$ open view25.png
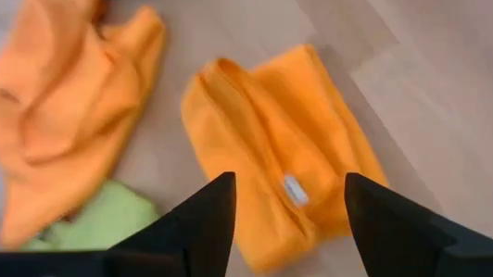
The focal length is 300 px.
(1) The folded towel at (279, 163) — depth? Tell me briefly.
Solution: 0.227m, roughly.
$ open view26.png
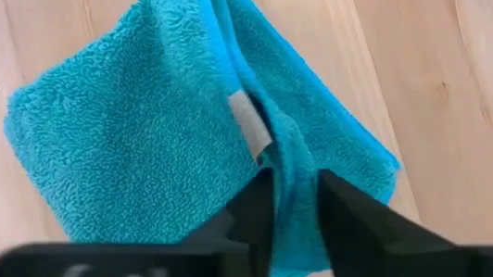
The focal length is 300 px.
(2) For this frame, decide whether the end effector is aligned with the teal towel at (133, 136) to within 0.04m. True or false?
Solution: False.
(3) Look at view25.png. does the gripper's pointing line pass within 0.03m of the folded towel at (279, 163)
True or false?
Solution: False.
